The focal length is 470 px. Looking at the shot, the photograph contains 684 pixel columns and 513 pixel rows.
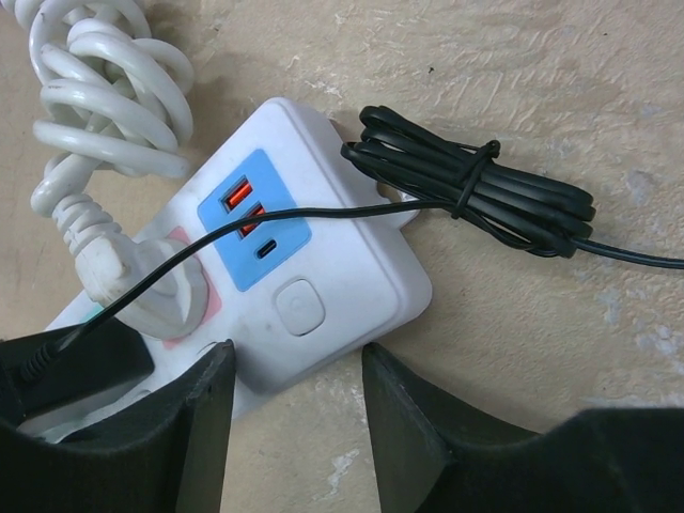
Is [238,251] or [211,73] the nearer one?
[238,251]

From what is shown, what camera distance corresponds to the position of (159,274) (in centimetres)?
13.7

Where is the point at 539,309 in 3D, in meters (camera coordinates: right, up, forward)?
(0.056, -0.015, 0.138)

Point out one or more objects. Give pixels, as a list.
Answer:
- tied black cable (476, 192)

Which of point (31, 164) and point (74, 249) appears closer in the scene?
point (74, 249)

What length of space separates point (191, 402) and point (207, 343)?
0.230 feet

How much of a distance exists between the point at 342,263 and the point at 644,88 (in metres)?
0.090

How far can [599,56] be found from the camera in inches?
5.05

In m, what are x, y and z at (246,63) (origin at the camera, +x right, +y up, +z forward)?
(-0.037, 0.075, 0.178)

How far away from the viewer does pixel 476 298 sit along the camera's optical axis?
0.145 metres

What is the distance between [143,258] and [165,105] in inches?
2.07

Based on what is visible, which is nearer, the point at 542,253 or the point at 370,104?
the point at 542,253

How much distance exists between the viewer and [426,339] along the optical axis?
152 millimetres

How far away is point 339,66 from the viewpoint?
161mm

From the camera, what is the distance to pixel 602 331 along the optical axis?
0.430 ft

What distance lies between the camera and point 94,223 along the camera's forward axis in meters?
0.143

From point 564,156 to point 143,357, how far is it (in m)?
0.155

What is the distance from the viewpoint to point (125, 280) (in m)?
0.136
